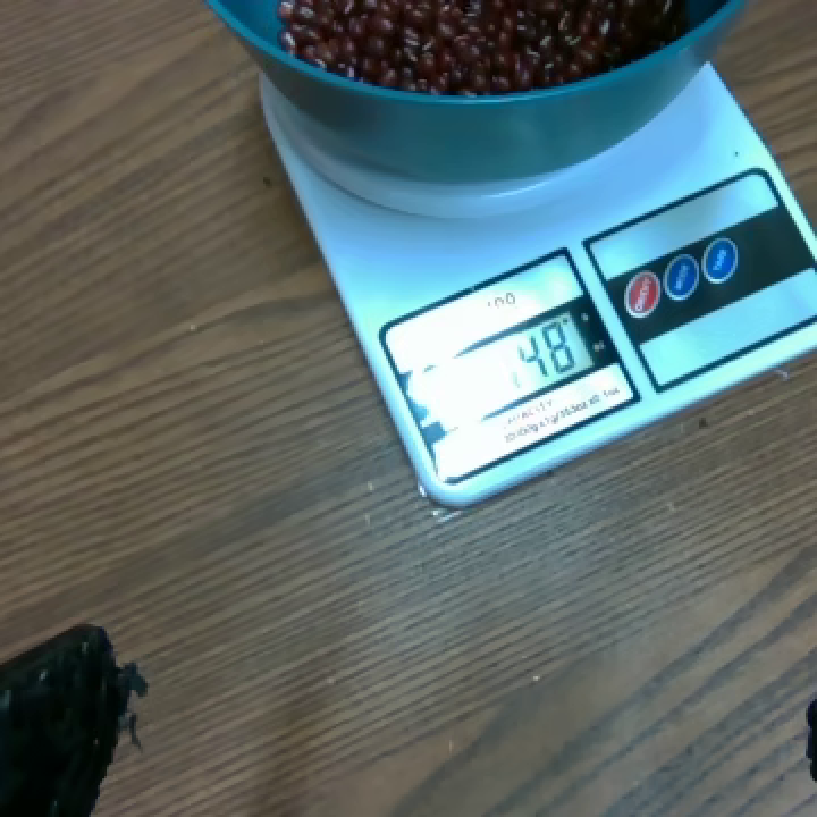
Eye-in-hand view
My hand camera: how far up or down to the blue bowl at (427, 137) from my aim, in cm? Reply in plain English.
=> The blue bowl is 5.3 cm up.
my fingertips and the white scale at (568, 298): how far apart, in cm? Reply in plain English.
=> Approximately 16.2 cm.
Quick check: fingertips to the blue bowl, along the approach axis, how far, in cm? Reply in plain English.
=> Close to 12.2 cm.
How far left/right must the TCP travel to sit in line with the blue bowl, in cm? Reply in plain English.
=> It comes to 1.3 cm to the left.
